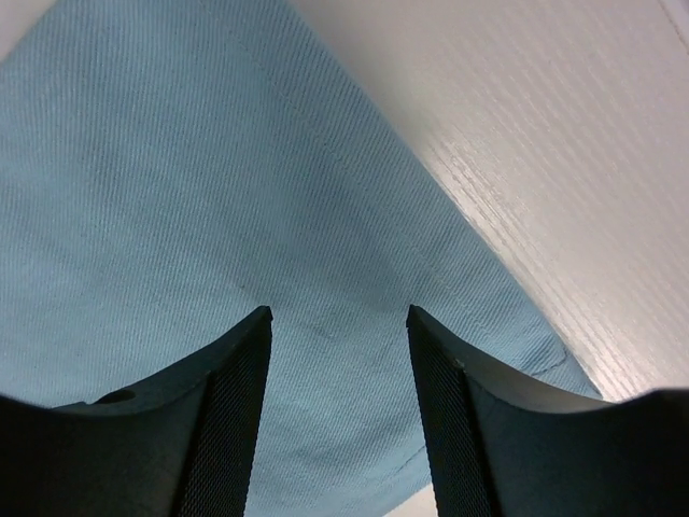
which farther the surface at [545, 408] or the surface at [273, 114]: the surface at [273, 114]
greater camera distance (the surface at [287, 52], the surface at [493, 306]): the surface at [493, 306]
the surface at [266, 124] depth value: 13.6 cm
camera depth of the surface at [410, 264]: 15.4 cm
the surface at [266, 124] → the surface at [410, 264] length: 7.0 cm
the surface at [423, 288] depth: 15.8 cm
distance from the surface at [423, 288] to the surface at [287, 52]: 9.3 cm
